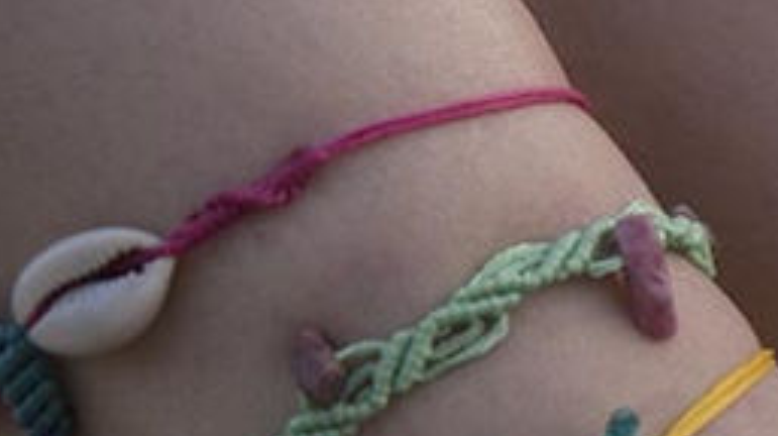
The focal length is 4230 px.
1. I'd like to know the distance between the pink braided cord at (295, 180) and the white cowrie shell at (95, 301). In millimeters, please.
31mm
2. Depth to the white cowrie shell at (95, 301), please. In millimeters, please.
563mm
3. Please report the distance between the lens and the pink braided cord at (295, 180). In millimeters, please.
563mm
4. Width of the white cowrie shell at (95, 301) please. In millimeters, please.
16mm
